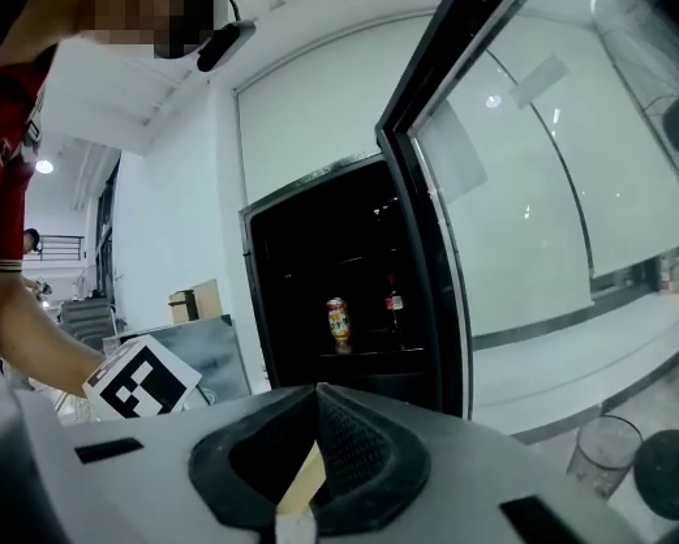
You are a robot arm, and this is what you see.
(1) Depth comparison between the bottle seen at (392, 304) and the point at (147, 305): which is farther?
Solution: the point at (147, 305)
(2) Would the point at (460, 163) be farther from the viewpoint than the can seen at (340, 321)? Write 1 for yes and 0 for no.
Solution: 0
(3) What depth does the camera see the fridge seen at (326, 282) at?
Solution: 0.624 metres
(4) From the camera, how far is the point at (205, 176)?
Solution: 1.021 metres
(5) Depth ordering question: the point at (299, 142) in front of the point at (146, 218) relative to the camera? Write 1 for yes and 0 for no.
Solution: 1
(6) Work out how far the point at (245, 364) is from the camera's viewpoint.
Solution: 0.874 metres
